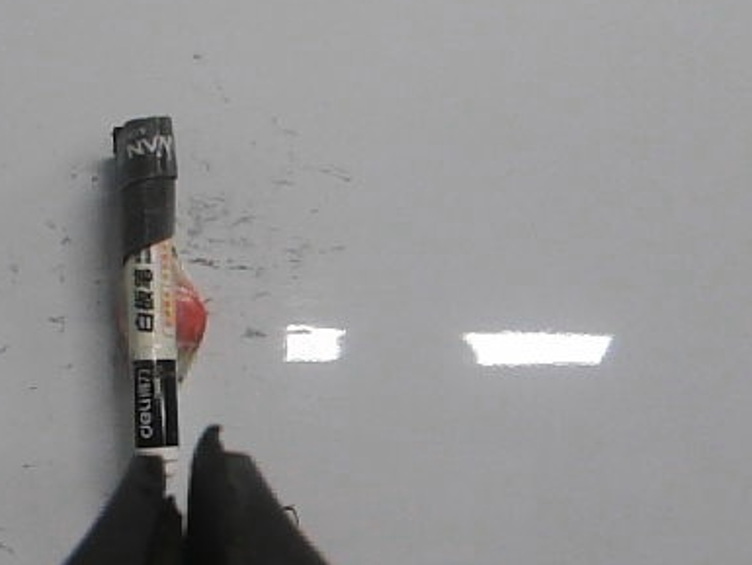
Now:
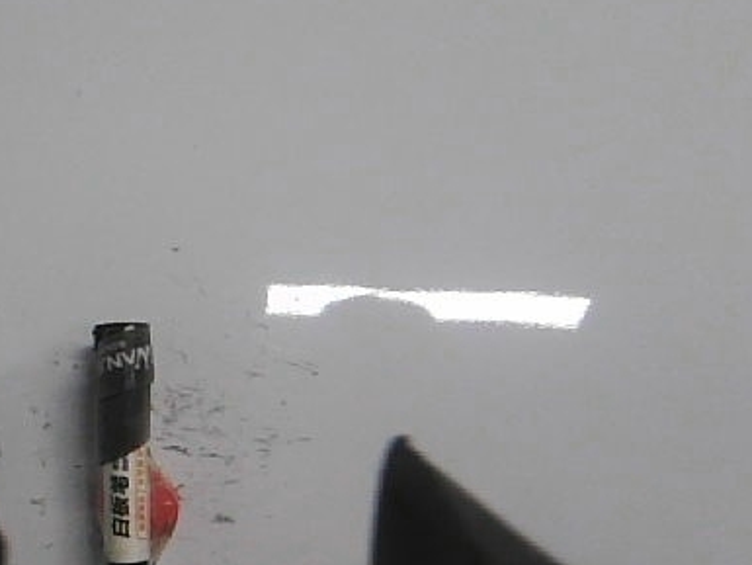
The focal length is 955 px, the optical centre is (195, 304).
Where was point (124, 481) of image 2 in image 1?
[147, 275]
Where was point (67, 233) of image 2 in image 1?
[84, 43]
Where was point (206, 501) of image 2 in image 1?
[234, 315]
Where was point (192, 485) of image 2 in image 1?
[220, 299]
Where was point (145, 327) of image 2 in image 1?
[166, 120]
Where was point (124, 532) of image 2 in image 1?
[148, 327]
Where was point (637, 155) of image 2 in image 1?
out of view
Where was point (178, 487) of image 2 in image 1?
[205, 300]
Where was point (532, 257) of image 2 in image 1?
[571, 54]
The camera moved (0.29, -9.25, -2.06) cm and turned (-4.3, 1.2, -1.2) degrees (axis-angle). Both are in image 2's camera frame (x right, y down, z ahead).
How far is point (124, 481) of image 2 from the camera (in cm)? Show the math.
In image 1: (147, 275)
Lens distortion: small
With the camera's turn undone = (147, 275) rotated by (4.3, -1.2, 1.2) degrees = (128, 202)
Parallax in y = 202 - 481 = -279 px
Pixels from centre = 202 - 304 = -102 px
Depth = (focal length × move down - pixels from centre × move ahead) / parallax = (955 × (-9.25) - (-102) × (-2.06)) / (-279) = (-8833.75 - 210.12) / (-279) = -9043.87 / (-279) = 32.4 cm
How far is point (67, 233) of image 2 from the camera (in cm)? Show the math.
In image 1: (84, 43)
Lens distortion: small
With the camera's turn undone = (84, 43) rotated by (4.3, -1.2, 1.2) degrees = (67, -39)
Parallax in y = -39 - 233 = -272 px
Pixels from centre = -39 - 304 = -343 px
Depth = (focal length × move down - pixels from centre × move ahead) / parallax = (955 × (-9.25) - (-343) × (-2.06)) / (-272) = (-8833.75 - 706.58) / (-272) = -9540.33 / (-272) = 35.1 cm
